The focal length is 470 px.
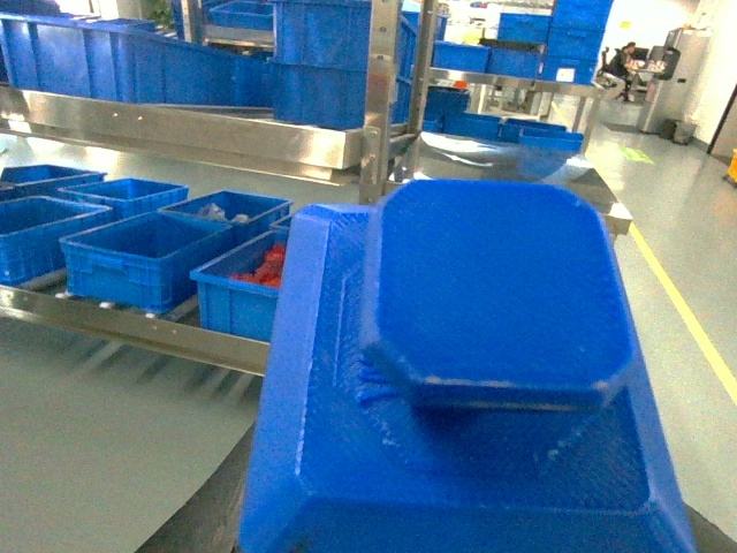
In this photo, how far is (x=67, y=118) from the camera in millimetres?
1002

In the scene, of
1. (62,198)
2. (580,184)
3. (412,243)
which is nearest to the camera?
(412,243)

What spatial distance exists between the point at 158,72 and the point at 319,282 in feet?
4.052

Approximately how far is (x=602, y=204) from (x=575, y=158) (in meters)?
0.443

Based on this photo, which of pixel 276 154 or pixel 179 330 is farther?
pixel 179 330

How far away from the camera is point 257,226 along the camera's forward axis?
1714 millimetres

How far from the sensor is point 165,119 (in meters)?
0.952

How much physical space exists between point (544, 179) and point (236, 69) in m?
0.970

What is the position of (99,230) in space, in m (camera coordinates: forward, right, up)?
(1.383, -0.840, 0.170)

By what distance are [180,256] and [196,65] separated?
1.680 feet

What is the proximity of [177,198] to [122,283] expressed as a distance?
2.849ft

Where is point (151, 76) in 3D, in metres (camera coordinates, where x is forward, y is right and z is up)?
(1.058, -0.525, 0.485)

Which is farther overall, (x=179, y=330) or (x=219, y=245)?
(x=219, y=245)

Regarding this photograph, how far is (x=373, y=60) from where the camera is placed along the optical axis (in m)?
0.915

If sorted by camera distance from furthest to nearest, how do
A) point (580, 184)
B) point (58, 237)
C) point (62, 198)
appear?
point (62, 198)
point (58, 237)
point (580, 184)

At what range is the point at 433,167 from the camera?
3.966ft

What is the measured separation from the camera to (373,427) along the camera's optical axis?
0.062m

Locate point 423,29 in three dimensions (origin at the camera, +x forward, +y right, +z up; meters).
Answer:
(1.413, 0.129, 0.790)

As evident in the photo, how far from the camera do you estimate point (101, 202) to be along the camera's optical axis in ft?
5.709

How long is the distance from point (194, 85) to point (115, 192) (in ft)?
3.391

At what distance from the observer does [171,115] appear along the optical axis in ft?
3.111

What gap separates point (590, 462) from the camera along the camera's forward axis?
0.062 m

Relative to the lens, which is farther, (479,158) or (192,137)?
(479,158)
